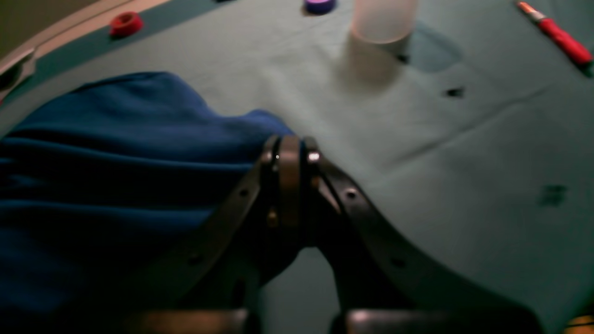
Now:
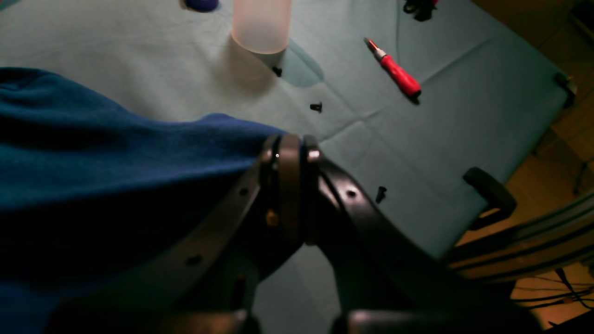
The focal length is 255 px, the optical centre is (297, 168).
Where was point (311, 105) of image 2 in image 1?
[447, 92]
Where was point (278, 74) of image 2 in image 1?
[405, 62]
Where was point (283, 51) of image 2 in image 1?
[408, 35]
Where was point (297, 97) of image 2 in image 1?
[428, 84]
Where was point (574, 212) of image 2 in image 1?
out of view
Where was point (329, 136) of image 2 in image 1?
[474, 124]
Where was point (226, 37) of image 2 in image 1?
[347, 33]
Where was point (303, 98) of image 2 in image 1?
[436, 84]
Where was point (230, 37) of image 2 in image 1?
[350, 33]
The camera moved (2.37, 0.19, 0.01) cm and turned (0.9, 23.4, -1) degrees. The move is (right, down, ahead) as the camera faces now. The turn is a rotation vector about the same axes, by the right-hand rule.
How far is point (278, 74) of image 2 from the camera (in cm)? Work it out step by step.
Same point in image 1: (405, 62)
Lens distortion: small
Without the rotation = (405, 62) rotated by (-0.9, -23.4, 1) degrees = (296, 76)
Disparity in x = 296 - 278 = 18 px
Pixels from centre = 296 - 297 = -1 px
Depth = (focal length × move right - pixels from centre × move ahead) / disparity = (255 × 2.37 - (-1) × 0.01) / 18 = (604.35 - (-0.01)) / 18 = 604.36 / 18 = 33.6 cm
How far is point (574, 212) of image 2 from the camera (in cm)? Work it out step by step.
Same point in image 1: out of view, so can't triangulate
Depth ≈ 33.8 cm
